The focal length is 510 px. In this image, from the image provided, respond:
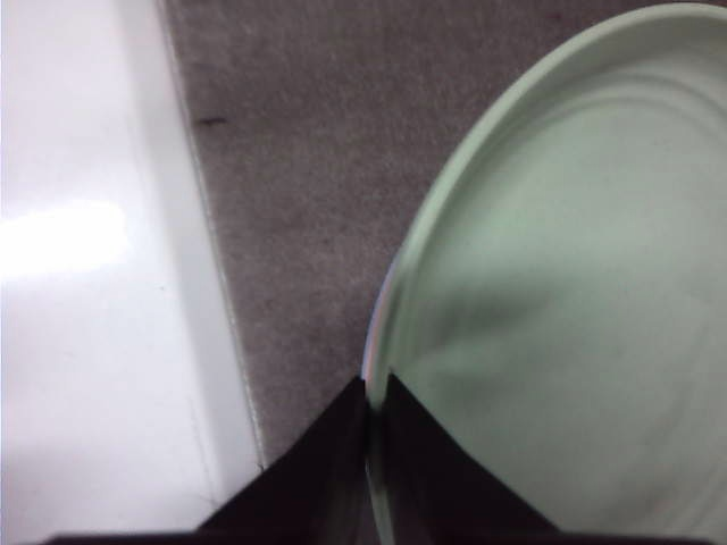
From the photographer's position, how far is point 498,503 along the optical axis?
7.1cm

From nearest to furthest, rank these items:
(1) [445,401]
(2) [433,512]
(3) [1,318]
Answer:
(2) [433,512]
(1) [445,401]
(3) [1,318]

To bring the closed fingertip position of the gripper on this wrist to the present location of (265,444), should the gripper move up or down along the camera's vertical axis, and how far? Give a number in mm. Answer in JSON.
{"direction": "down", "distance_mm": 29}

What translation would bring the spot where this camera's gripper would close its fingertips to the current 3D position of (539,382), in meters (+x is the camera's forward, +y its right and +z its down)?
(0.020, 0.045, 0.001)

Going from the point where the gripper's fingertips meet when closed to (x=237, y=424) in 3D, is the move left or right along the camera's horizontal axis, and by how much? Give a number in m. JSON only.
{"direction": "left", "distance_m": 0.046}

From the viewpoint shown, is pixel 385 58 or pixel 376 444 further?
pixel 385 58

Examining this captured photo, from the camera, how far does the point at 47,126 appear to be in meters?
0.17

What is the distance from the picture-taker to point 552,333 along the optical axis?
142 mm

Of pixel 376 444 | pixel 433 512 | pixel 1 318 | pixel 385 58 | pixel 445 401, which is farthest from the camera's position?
pixel 385 58

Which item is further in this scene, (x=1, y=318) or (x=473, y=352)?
(x=1, y=318)

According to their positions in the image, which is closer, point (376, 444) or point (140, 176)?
point (376, 444)

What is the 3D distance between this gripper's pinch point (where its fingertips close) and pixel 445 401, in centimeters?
1.9

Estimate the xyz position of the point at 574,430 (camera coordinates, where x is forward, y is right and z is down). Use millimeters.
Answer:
(149, 58, 46)

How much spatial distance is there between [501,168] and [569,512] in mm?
102

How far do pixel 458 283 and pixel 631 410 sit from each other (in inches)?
2.90

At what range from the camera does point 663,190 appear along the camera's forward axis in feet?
0.48

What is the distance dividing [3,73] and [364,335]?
0.14 metres

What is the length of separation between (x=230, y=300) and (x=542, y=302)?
3.97 inches

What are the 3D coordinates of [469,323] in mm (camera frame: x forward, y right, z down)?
(130, 25, 13)

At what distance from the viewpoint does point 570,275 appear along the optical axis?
0.461 feet

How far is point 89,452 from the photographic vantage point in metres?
0.16

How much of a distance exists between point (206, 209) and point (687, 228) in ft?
0.50

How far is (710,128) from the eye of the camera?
150 mm

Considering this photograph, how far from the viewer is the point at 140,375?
167 mm

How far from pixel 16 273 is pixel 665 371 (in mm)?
203

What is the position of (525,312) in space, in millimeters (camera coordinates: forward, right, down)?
(137, 41, 11)

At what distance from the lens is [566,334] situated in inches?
5.64
